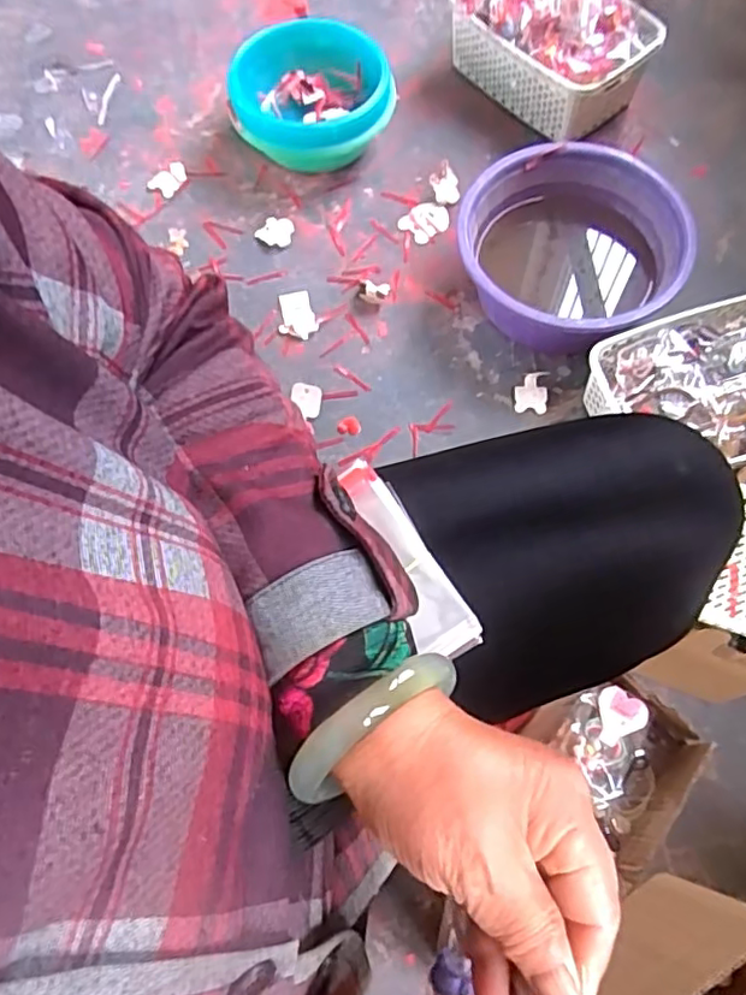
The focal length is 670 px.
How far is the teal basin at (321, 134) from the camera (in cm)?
100.9
